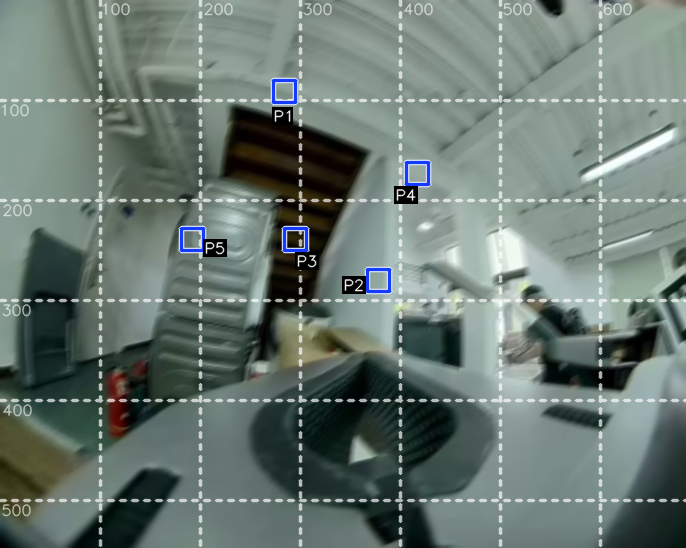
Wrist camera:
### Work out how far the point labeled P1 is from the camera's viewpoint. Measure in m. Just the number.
1.03

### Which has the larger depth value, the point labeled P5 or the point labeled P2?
point labeled P2

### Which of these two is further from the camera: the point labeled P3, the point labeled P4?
point labeled P3

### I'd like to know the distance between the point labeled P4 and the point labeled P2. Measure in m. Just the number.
1.17

